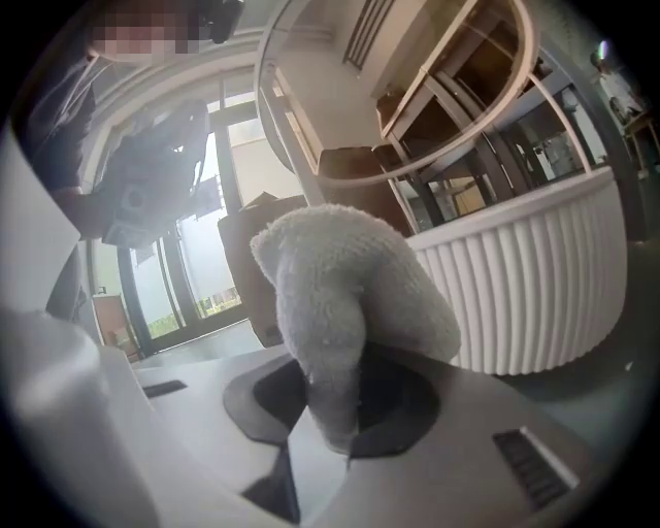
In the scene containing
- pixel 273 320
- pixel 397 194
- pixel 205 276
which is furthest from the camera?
pixel 205 276

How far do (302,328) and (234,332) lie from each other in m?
1.337

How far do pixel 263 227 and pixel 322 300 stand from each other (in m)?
0.487

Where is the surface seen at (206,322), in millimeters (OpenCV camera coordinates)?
(-1224, 584, 1206)

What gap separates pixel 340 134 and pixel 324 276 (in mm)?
2000

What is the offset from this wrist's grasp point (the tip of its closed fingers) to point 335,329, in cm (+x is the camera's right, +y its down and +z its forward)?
(0.8, -2.1, -3.7)

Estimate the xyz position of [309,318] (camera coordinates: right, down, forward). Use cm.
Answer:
(-1.1, 2.7, 7.1)

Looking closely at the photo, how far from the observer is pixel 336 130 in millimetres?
1453

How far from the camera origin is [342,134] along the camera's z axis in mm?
1466

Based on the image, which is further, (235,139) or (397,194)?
(235,139)

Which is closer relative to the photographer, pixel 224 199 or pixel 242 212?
pixel 242 212

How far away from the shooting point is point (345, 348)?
0.070 metres

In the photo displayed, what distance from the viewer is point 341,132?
4.809ft

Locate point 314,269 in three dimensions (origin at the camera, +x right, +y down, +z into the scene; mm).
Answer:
(-9, 4, 72)

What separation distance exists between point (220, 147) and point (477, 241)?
2.448 m

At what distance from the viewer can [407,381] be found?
2.68 inches

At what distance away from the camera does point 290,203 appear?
0.521m

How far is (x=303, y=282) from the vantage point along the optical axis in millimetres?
72

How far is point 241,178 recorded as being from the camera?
4.832 ft

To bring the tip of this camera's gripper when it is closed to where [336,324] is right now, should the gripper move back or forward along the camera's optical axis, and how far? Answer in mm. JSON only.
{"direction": "back", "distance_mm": 37}

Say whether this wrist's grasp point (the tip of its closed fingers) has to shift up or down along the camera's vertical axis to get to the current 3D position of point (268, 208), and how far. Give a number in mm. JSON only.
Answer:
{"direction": "up", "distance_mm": 235}

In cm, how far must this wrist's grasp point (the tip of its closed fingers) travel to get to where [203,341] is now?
150.6

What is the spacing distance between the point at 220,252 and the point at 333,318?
5.579ft

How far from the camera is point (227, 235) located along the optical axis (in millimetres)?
450

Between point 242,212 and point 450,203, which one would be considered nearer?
point 242,212

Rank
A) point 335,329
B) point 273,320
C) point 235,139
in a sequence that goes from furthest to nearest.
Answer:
1. point 235,139
2. point 273,320
3. point 335,329

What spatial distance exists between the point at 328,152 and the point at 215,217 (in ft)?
4.652
